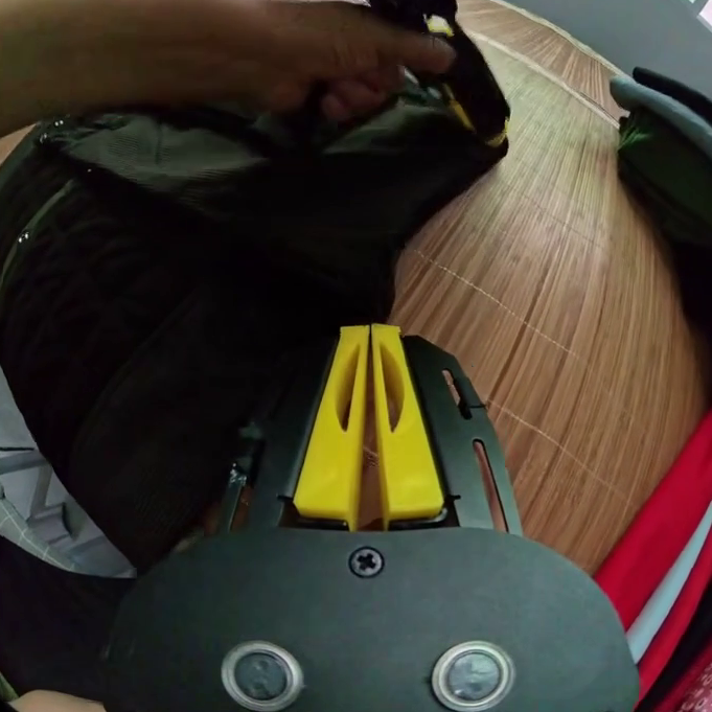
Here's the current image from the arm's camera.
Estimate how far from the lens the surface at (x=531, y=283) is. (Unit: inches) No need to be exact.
8
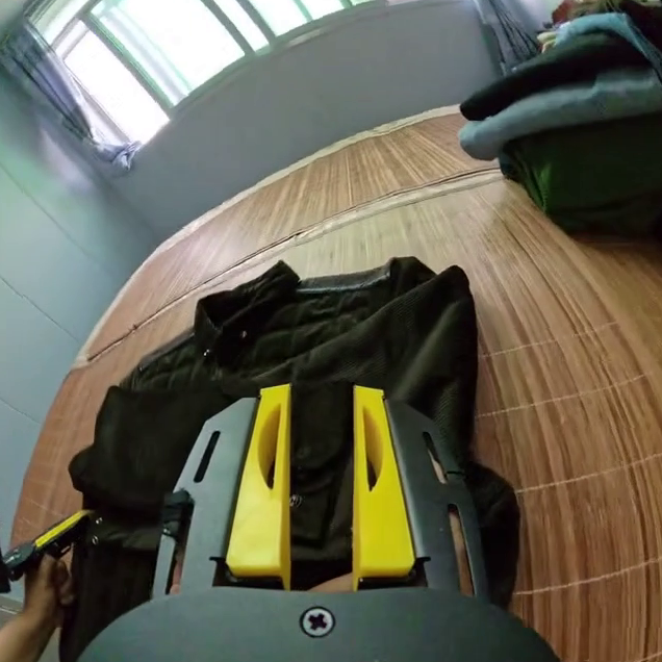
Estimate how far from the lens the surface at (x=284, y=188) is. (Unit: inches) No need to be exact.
38
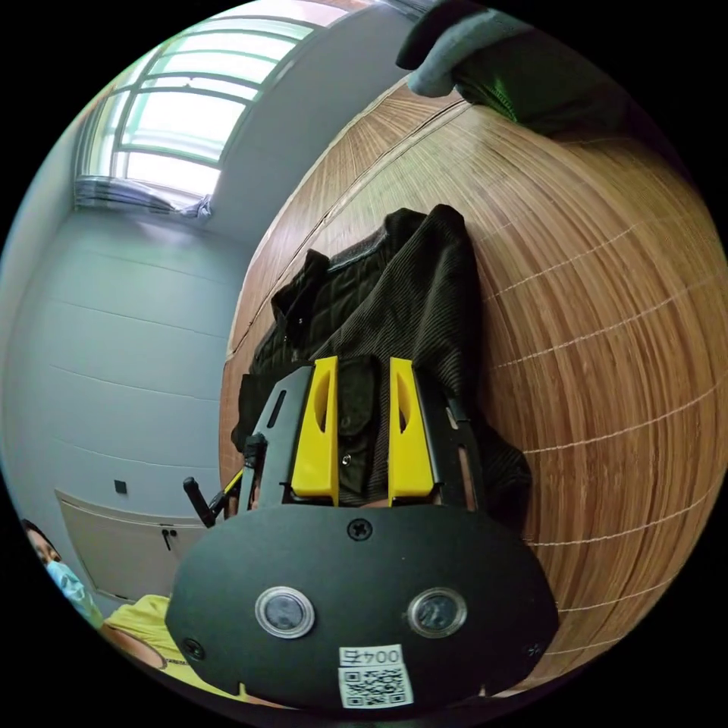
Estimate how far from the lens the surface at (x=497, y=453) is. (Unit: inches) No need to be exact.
4
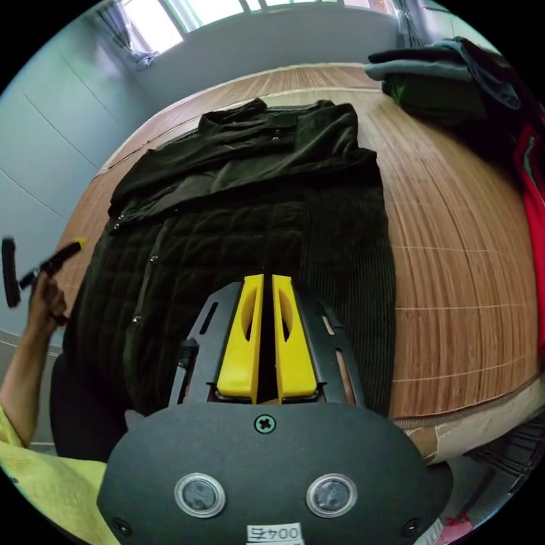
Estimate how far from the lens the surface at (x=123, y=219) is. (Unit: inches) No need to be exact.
12
